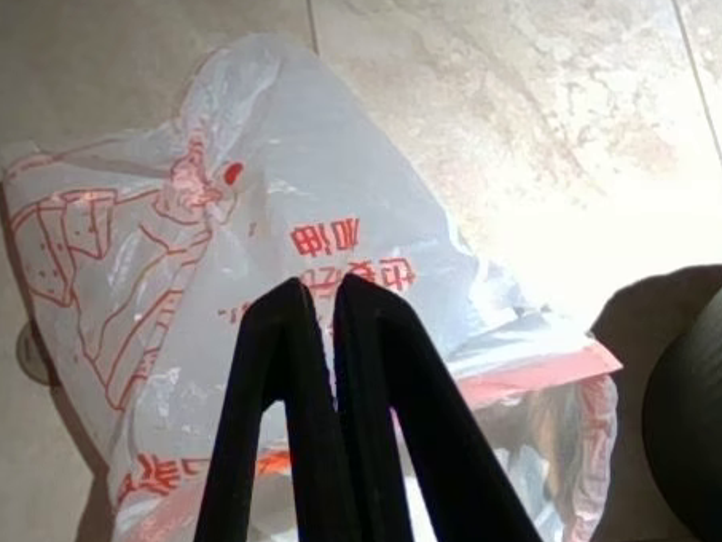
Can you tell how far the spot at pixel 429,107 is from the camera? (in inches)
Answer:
33.3 in
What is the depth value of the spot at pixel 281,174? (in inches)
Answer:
24.6 in
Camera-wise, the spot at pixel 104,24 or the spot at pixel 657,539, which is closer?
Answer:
the spot at pixel 657,539
